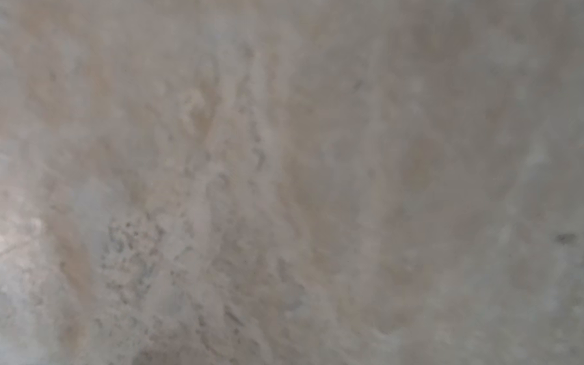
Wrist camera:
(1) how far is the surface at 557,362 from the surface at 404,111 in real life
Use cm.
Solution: Roughly 6.2 centimeters.
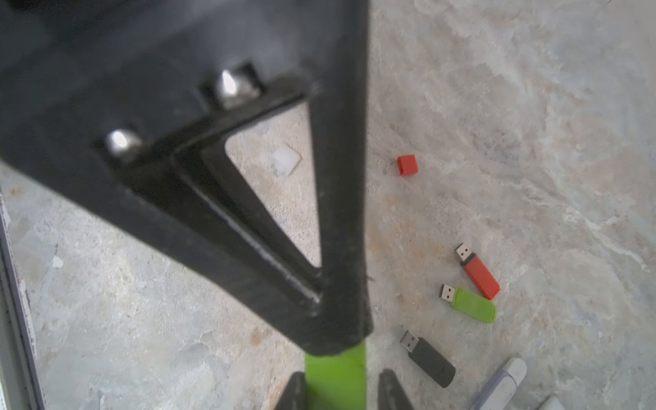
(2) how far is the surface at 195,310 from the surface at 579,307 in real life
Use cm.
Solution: Roughly 36.8 centimeters.
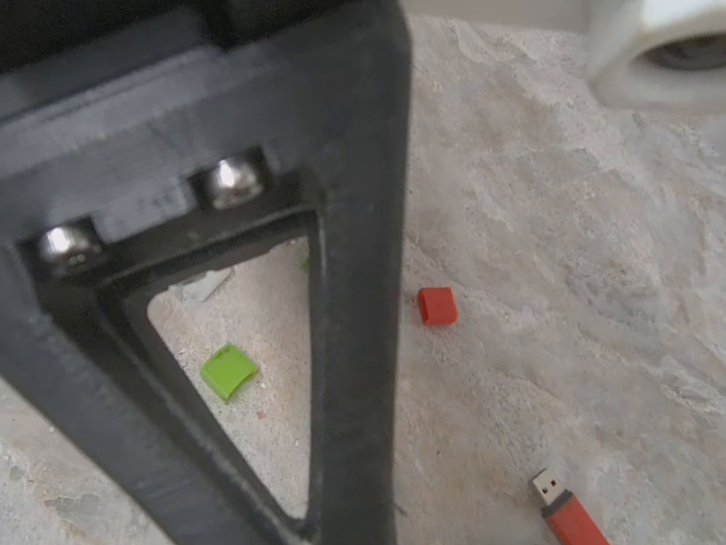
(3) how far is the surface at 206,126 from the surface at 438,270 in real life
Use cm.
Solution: Roughly 27.1 centimeters.
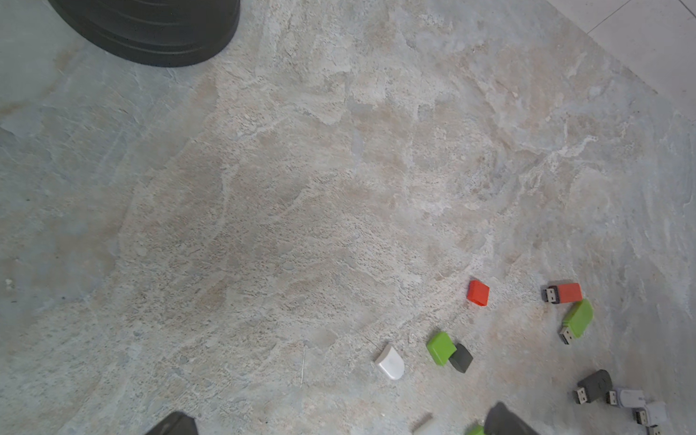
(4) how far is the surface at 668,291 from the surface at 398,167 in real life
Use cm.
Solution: Roughly 41.6 centimeters.
